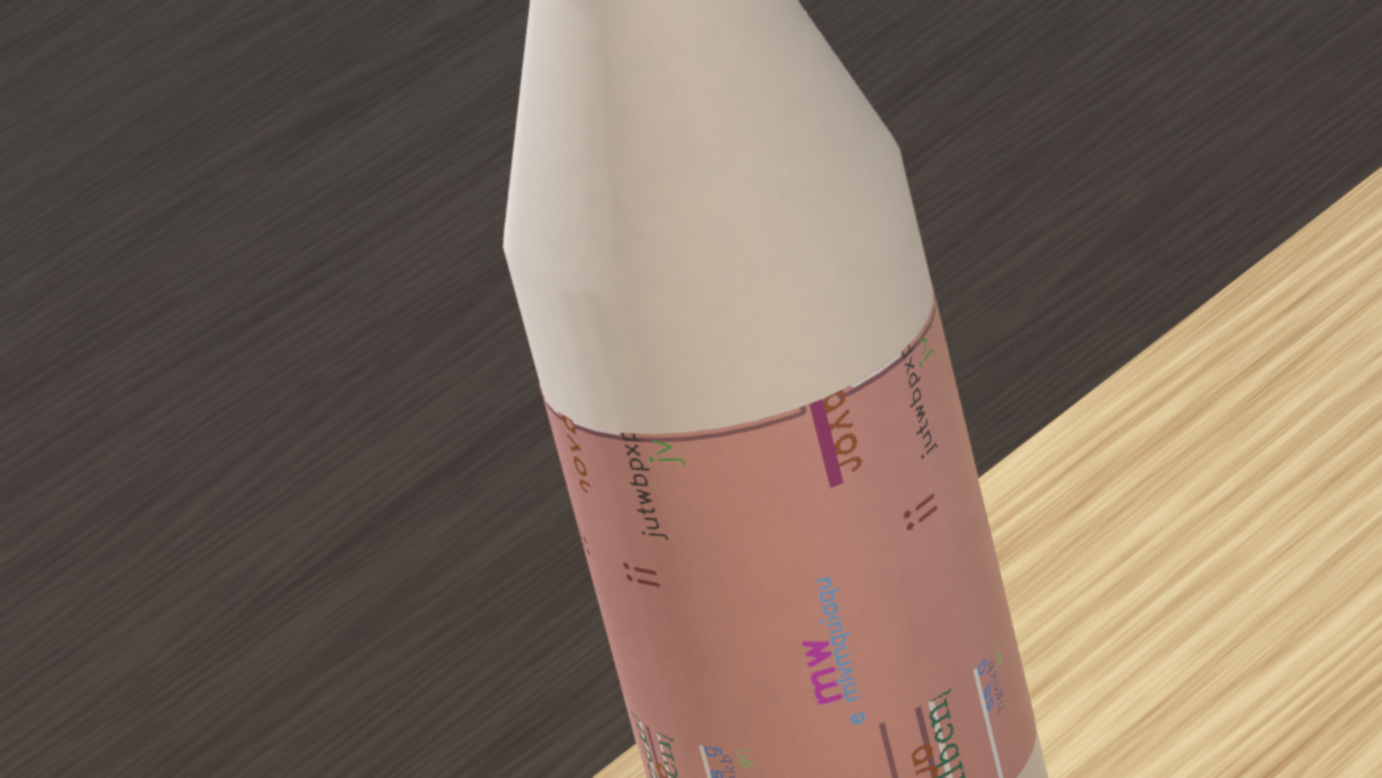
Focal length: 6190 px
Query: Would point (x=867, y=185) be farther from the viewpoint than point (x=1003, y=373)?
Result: no
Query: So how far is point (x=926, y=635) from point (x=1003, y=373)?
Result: Estimated: 7.9 ft.
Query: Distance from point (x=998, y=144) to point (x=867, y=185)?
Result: Just about 8.8 ft.
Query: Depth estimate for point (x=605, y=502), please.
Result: Around 3.0 ft.
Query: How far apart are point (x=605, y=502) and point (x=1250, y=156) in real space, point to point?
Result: Roughly 8.5 ft in a straight line.
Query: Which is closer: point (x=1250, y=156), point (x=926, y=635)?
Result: Point (x=926, y=635) is closer.
